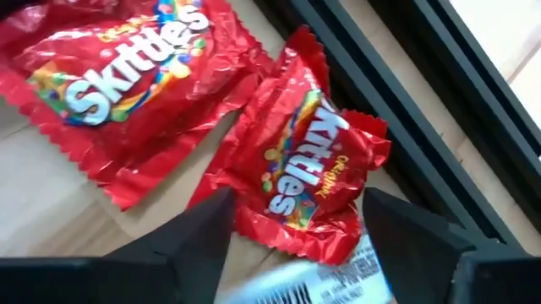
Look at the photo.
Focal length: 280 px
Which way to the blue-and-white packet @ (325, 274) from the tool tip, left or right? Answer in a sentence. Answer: In the photo, the blue-and-white packet @ (325, 274) is found to the right of the gripper.
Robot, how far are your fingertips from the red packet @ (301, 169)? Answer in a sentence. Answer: The red packet @ (301, 169) sits 0.5 in from the gripper's fingertips.
